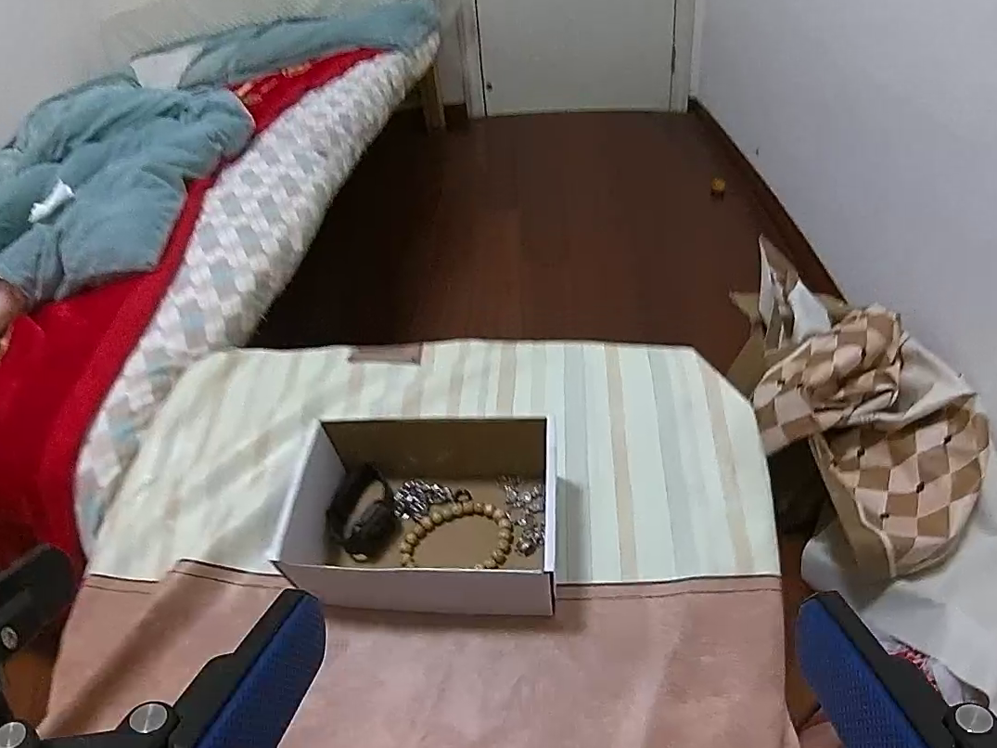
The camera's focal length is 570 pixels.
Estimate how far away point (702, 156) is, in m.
1.857
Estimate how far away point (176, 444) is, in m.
0.473
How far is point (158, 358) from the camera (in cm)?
52.9
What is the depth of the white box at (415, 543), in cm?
40.7
